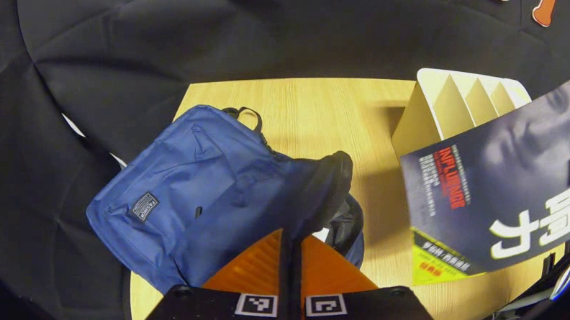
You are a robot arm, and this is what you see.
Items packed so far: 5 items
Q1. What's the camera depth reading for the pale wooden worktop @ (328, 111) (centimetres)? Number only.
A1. 51.8

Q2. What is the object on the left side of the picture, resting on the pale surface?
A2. A blue backpack

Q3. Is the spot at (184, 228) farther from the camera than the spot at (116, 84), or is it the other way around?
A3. spot at (116, 84)

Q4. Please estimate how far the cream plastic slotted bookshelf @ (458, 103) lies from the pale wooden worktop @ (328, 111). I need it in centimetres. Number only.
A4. 29.2

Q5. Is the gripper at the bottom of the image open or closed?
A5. Mostly closed

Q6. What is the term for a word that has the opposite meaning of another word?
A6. A word with the opposite meaning of another word is called an antonym.

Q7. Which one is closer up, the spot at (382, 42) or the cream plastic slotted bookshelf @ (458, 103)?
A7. cream plastic slotted bookshelf @ (458, 103)

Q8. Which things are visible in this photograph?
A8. The view includes a blue backpack, a dark book or magazine, a cream slotted holder, a wooden table, black fabric and an orange-fingered gripper.

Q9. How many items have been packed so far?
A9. So far, 5 items have been packed.

